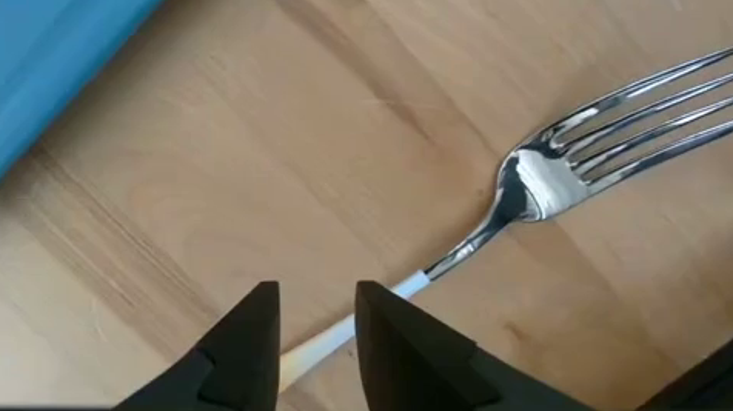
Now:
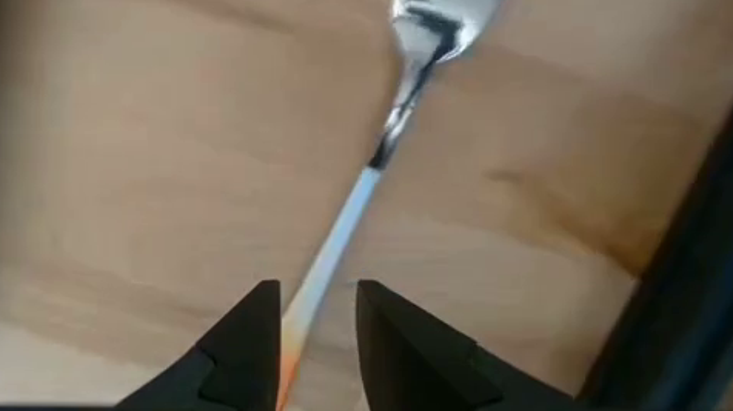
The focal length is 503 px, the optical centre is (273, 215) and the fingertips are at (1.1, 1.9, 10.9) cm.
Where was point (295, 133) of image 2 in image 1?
[379, 216]
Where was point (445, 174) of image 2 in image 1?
[474, 307]
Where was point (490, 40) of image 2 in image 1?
[560, 223]
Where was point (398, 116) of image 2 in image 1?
[463, 245]
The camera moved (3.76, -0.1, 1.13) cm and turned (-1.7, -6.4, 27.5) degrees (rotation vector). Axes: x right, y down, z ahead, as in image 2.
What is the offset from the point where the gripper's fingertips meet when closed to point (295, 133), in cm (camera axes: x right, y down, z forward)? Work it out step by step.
Match in image 1: (379, 216)
Lens distortion: small
With the camera's turn undone = (379, 216) rotated by (1.7, 6.4, -27.5) degrees = (422, 137)
Shift in x = 422 - 295 = 127 px
Pixels from centre = 422 - 273 = 149 px
Depth = (focal length * move right - pixels from centre * move ahead) / shift = (503 * 3.76 - 149 * 1.13) / 127 = (1891.28 - 168.37) / 127 = 1722.91 / 127 = 13.6 cm
Right of the camera = (x - centre x) * depth / focal length = (295 - 273) * 13.6 / 503 = 0.6 cm
Down from the camera = (y - centre y) * depth / focal length = (133 - 215) * 13.6 / 503 = -2.2 cm
Offset = (right, down, depth) - fingertips = (0.6, -2.2, 13.6) - (1.1, 1.9, 10.9) = (-0.5, -4.1, 2.7) cm
Would the fingertips close on that exact spot? no
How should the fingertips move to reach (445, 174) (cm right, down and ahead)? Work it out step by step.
Match in image 1: (474, 307)
Lens distortion: small
With the camera's turn undone = (474, 307) rotated by (1.7, 6.4, -27.5) degrees = (558, 175)
Shift in x = 558 - 445 = 113 px
Pixels from centre = 558 - 273 = 285 px
Depth = (focal length * move right - pixels from centre * move ahead) / shift = (503 * 3.76 - 285 * 1.13) / 113 = (1891.28 - 322.05) / 113 = 1569.23 / 113 = 13.9 cm
Right of the camera = (x - centre x) * depth / focal length = (445 - 273) * 13.9 / 503 = 4.8 cm
Down from the camera = (y - centre y) * depth / focal length = (174 - 215) * 13.9 / 503 = -1.1 cm
Offset = (right, down, depth) - fingertips = (4.8, -1.1, 13.9) - (1.1, 1.9, 10.9) = (3.7, -3.0, 3.0) cm
Would the fingertips close on that exact spot? no
